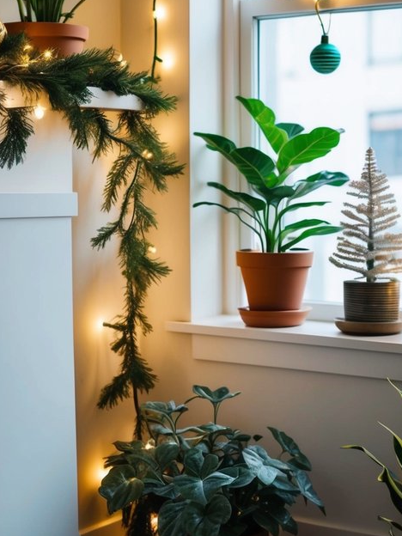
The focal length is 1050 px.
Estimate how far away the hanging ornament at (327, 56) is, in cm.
301.0
